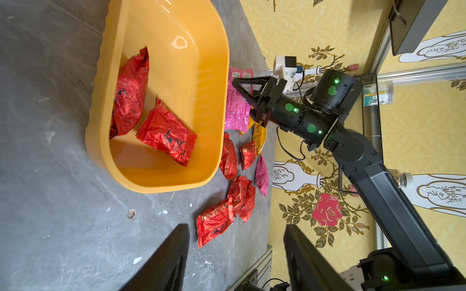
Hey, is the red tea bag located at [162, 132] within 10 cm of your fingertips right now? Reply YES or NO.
NO
